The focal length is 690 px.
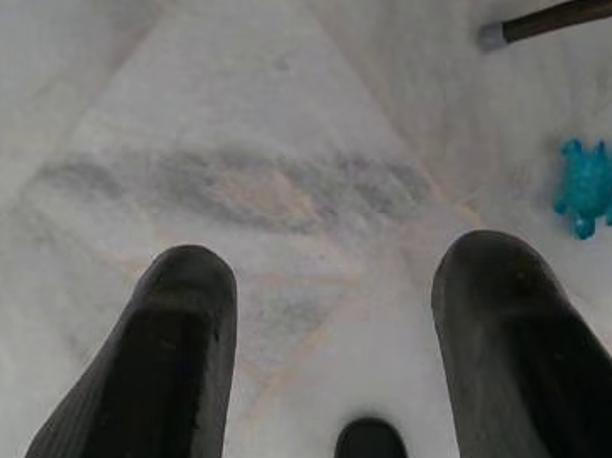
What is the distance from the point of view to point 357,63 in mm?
673

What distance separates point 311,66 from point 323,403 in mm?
323

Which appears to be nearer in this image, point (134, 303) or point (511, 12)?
point (134, 303)

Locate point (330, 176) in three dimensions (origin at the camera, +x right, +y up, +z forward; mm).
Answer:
(24, 50, 664)

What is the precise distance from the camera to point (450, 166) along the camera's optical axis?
659 millimetres

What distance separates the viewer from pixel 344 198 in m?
0.66

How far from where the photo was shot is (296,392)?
25.45 inches

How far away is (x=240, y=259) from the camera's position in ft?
2.17

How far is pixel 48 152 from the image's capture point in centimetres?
68.1

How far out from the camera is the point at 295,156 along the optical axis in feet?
2.19

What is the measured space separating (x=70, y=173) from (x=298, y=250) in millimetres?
240

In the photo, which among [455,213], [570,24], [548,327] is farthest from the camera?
[455,213]

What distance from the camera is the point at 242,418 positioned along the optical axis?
647 millimetres

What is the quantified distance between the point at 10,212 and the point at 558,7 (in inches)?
21.51

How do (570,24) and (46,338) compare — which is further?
(46,338)

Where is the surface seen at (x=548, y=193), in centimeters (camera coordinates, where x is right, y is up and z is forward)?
(22.8, 3.3, 65.2)

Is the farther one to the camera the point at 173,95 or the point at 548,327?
the point at 173,95

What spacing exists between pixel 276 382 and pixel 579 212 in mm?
322

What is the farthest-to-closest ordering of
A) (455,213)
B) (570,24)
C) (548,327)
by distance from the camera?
(455,213) > (570,24) > (548,327)

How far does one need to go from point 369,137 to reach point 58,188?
0.31 m

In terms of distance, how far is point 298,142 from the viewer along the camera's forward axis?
2.193 ft

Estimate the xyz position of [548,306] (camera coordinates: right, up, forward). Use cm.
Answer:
(2.8, -0.9, 7.9)

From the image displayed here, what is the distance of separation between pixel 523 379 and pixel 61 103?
686 millimetres
